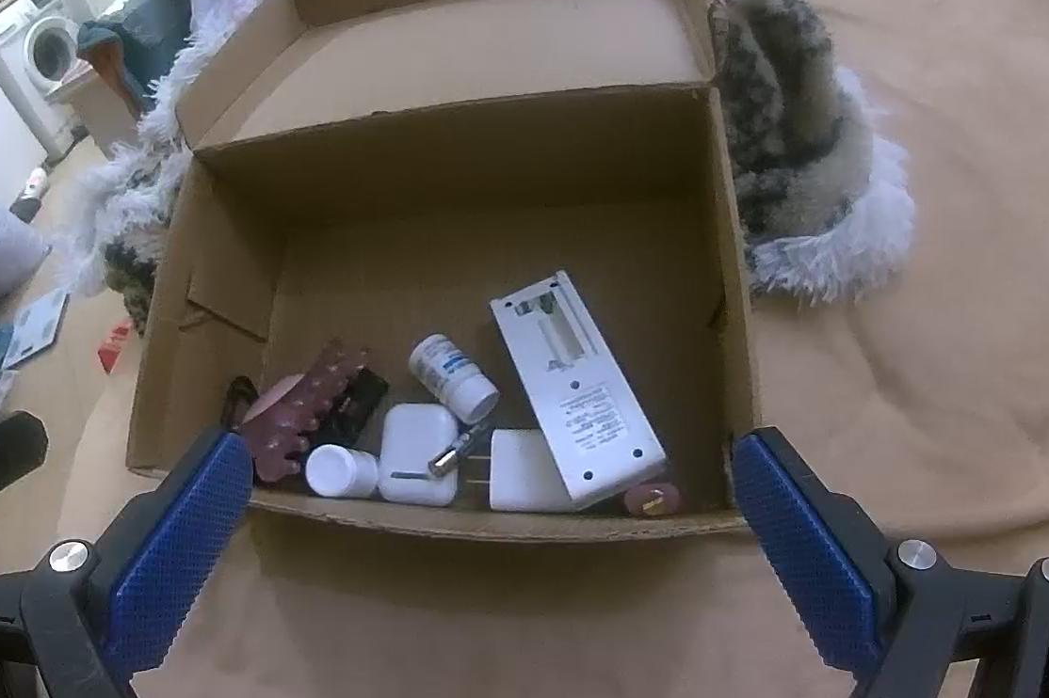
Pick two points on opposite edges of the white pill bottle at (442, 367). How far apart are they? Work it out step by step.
Real size ≈ 5.2 cm
Edge pixels: (418, 343), (488, 413)
Apparent size = √((488 - 418)² + (413 - 343)²) = 99 px
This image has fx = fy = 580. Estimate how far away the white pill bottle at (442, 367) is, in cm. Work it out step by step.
Depth = focal length · real size / apparent size = 580 · 5.2 / 99 = 30.5 cm
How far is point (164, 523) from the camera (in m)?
0.074
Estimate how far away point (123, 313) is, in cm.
122.5
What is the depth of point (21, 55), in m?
1.927
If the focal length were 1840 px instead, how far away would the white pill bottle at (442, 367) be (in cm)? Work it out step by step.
Depth = focal length · real size / apparent size = 1840 · 5.2 / 99 = 96.6 cm
